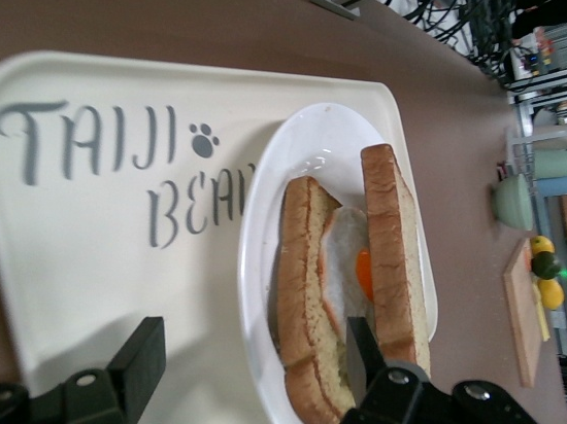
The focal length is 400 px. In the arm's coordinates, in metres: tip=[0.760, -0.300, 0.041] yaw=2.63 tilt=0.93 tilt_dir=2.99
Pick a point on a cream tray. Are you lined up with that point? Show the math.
Cream tray: pixel (103, 270)
Where the gripper would land if lowered straight down: (239, 330)
Offset right in the picture ~ -0.043 m
Offset up in the picture ~ 0.026 m
Picture right, in the arm's axes = (cos(yaw), sin(yaw)) = (cos(2.63), sin(2.63)) = (-0.872, 0.490)
Picture up, in the arm's axes = (-sin(yaw), cos(yaw)) = (-0.490, -0.872)
Move = offset right * picture right + offset up * picture up = -0.043 * (-0.872, 0.490) + 0.026 * (-0.490, -0.872) = (0.025, -0.044) m
New position = tip + move = (0.760, -0.300) + (0.025, -0.044) = (0.785, -0.344) m
Distance to move = sqrt(0.025**2 + (-0.044)**2) = 0.051 m
Lined up (within 0.02 m)? 0.051 >= 0.02, so no
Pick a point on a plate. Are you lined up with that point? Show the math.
Plate: pixel (304, 152)
Where the gripper would land if lowered straight down: (239, 330)
Offset right in the picture ~ 0.077 m
Offset up in the picture ~ 0.097 m
Picture right, in the arm's axes = (cos(yaw), sin(yaw)) = (cos(2.63), sin(2.63)) = (-0.872, 0.490)
Picture up, in the arm's axes = (-sin(yaw), cos(yaw)) = (-0.490, -0.872)
Move = offset right * picture right + offset up * picture up = 0.077 * (-0.872, 0.490) + 0.097 * (-0.490, -0.872) = (-0.115, -0.047) m
New position = tip + move = (0.760, -0.300) + (-0.115, -0.047) = (0.645, -0.347) m
Distance to move = sqrt((-0.115)**2 + (-0.047)**2) = 0.124 m
Lined up (within 0.02 m)? 0.124 >= 0.02, so no
